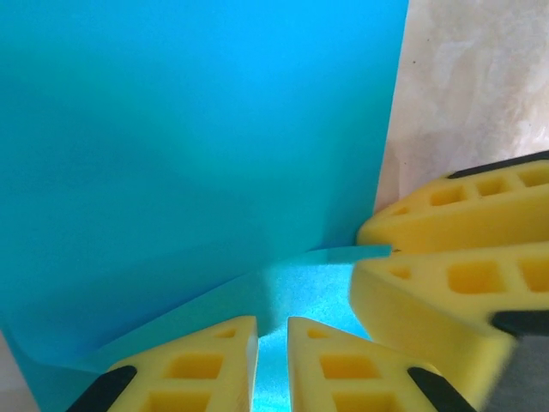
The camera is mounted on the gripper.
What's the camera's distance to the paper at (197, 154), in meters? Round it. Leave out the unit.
0.07
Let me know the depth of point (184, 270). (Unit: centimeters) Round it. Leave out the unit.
8
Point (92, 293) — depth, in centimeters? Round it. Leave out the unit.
6
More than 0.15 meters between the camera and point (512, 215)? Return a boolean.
False
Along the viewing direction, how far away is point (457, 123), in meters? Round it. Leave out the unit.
0.12
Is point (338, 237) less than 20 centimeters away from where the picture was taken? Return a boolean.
True
